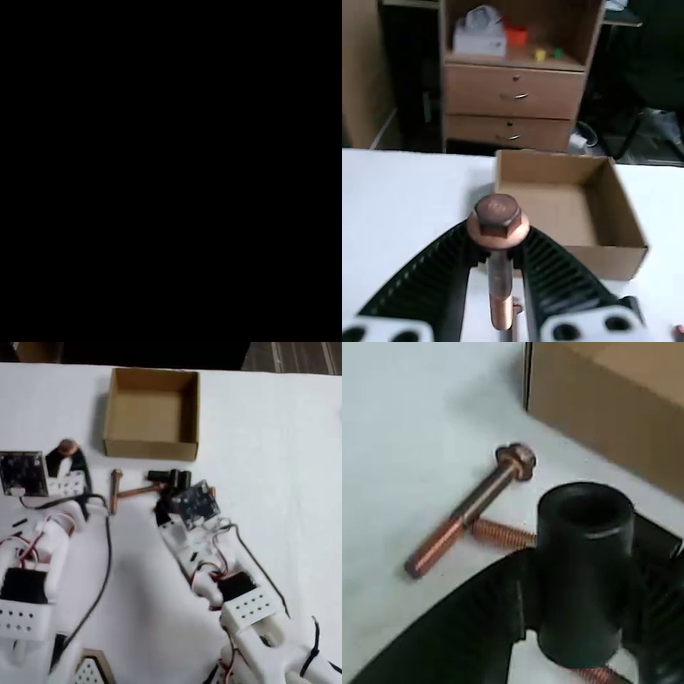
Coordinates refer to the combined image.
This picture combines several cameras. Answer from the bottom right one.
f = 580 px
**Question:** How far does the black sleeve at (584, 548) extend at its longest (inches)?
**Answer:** 1.7 in

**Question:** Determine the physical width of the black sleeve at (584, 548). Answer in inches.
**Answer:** 0.8 in

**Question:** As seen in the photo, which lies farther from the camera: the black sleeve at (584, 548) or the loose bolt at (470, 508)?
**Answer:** the loose bolt

